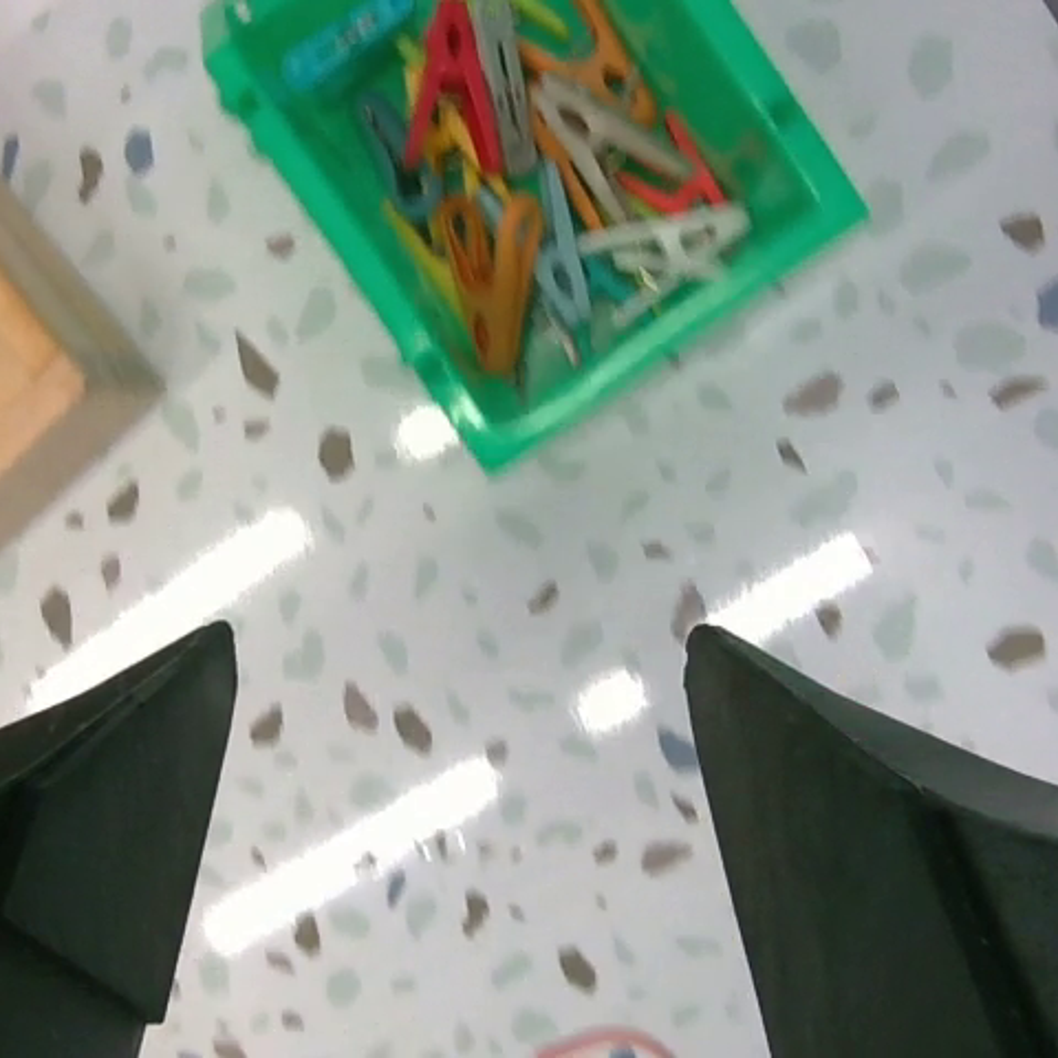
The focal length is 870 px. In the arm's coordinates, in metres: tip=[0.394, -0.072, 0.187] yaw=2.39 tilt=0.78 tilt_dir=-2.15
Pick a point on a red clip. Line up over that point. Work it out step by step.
Red clip: at (452, 54)
Spot straight below the gripper: (544, 537)
Gap right in the picture ≈ -0.027 m
Gap up in the picture ≈ 0.157 m
Picture right, in the arm's axes = (cos(yaw), sin(yaw)) = (cos(2.39), sin(2.39)) = (-0.731, 0.683)
Picture up, in the arm's axes = (-sin(yaw), cos(yaw)) = (-0.683, -0.731)
Move = gap right × picture right + gap up × picture up = -0.027 × (-0.731, 0.683) + 0.157 × (-0.683, -0.731) = (-0.087, -0.133) m
Target = tip + move = (0.394, -0.072) + (-0.087, -0.133) = (0.307, -0.205) m
Distance to move = √((-0.087)² + (-0.133)²) = 0.159 m
Lined up before the move (within 0.02 m)? 0.159 ≥ 0.02, so no
